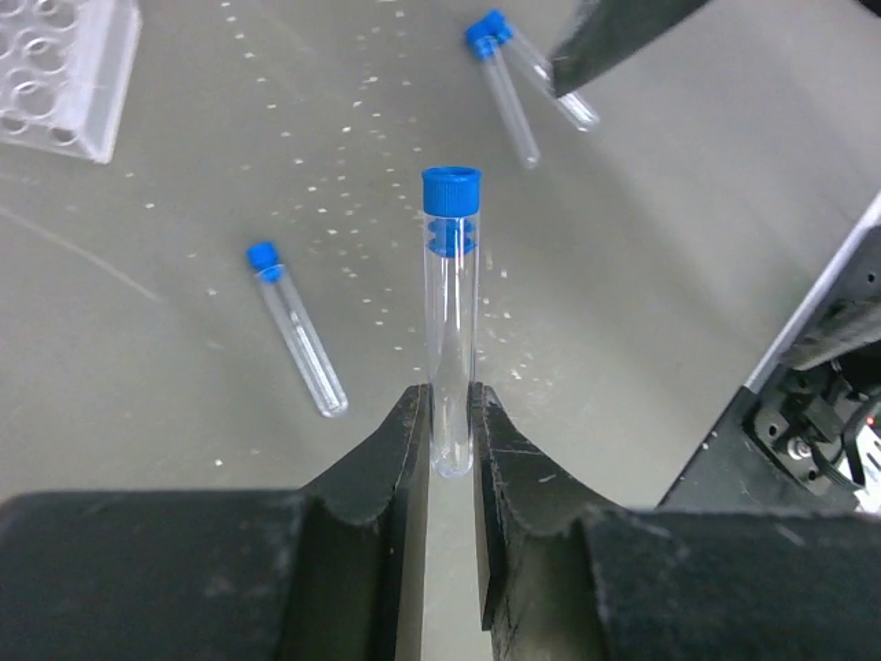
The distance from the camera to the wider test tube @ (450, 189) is 113 mm.
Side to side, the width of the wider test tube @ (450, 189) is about 13 mm.
